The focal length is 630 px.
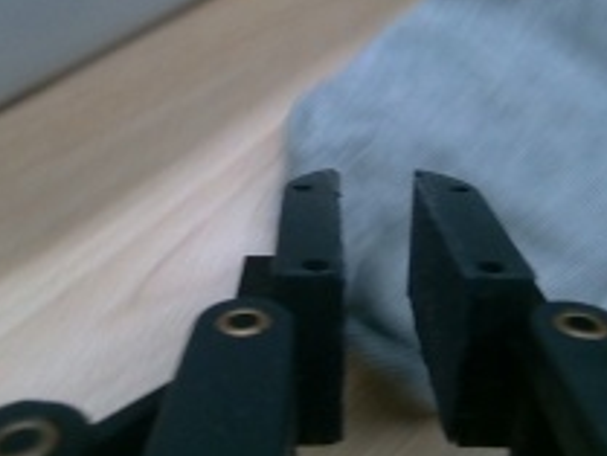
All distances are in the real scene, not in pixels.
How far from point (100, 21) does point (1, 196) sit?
5.1 centimetres

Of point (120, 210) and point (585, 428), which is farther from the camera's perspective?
point (120, 210)

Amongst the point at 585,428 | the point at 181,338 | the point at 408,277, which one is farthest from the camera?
the point at 181,338

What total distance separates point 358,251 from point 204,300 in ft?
0.123

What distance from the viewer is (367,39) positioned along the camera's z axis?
0.577 ft

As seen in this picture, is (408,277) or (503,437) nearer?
(503,437)

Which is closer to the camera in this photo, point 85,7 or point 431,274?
point 431,274

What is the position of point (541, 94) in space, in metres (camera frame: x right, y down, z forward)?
(0.059, -0.033, 0.153)

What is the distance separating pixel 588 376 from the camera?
6.2 cm

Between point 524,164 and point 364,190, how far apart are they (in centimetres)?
3.8

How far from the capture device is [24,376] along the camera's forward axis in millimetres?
125

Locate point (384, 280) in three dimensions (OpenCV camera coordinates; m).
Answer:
(0.014, 0.009, 0.111)

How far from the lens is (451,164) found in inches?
5.33

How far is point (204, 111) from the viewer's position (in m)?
0.161

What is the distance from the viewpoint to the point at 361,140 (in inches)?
5.43

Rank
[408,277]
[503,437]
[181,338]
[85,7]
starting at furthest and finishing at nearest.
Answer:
[85,7] → [181,338] → [408,277] → [503,437]

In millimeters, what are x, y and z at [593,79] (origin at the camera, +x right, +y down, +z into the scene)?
(76, -39, 162)

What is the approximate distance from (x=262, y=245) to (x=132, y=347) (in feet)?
0.113

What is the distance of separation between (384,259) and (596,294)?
0.039 meters

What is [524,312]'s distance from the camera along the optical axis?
74mm

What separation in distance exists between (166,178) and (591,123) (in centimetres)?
10.2

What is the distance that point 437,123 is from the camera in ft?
0.472

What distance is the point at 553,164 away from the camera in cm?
13.8
